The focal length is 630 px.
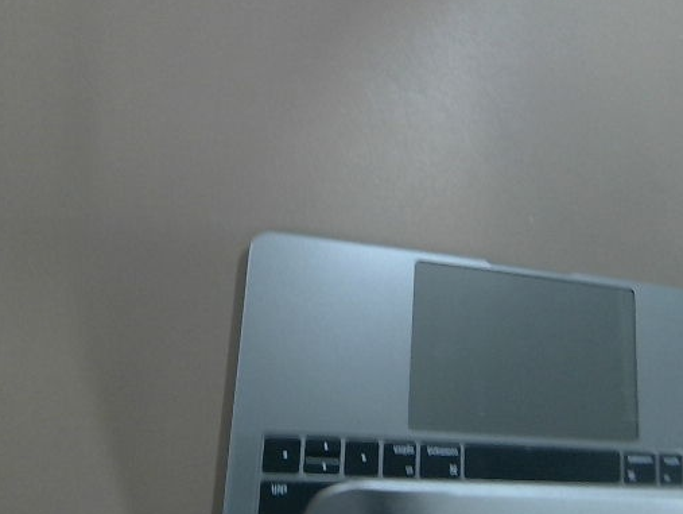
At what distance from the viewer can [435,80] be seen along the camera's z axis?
355mm

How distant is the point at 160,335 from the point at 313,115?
13.5 cm

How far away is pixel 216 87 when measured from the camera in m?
0.318

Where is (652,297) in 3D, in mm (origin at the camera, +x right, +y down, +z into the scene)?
(183, 24, 362)

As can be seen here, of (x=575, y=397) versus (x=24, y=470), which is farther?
(x=575, y=397)

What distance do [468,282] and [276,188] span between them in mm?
112

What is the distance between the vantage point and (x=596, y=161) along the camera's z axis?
0.376m

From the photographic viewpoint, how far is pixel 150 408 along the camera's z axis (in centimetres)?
28.2

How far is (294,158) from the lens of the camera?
0.323 m

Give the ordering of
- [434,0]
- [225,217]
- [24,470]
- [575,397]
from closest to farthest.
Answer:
[24,470], [225,217], [575,397], [434,0]

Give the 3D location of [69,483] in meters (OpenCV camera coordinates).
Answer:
(-0.115, 0.096, 0.268)

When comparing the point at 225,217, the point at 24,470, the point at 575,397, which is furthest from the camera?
the point at 575,397

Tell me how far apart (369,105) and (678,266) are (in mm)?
214

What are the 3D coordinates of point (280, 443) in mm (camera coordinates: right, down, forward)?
(-28, 86, 289)

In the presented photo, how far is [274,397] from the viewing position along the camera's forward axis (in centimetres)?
29.2

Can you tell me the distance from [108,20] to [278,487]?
236 mm

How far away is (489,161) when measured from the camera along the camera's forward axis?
355 millimetres

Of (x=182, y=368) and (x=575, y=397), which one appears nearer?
(x=182, y=368)

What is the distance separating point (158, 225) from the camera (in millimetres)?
298

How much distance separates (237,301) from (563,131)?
0.219 meters

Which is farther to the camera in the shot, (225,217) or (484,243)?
(484,243)

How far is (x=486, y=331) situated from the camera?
12.91 inches

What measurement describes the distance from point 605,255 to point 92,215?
28.0 cm
